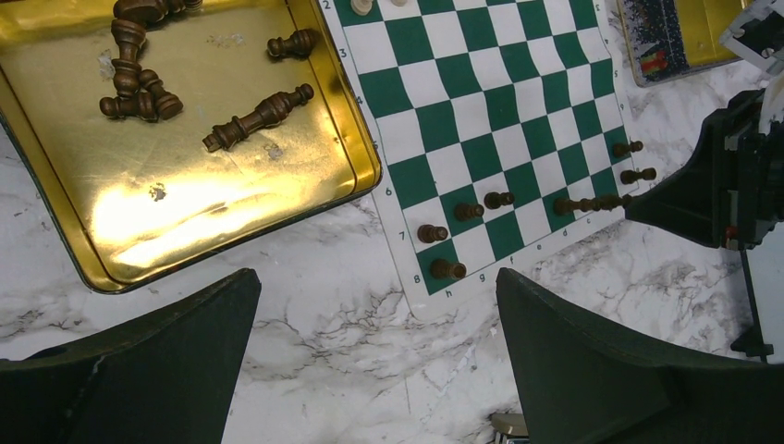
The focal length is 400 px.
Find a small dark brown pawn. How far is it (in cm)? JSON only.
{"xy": [445, 270], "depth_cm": 31.6}
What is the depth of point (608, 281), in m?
0.429
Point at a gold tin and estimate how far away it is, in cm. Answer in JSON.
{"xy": [156, 203], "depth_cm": 24.6}
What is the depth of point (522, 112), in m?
0.380
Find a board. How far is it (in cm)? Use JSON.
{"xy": [485, 79], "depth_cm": 36.1}
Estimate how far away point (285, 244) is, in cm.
28.2
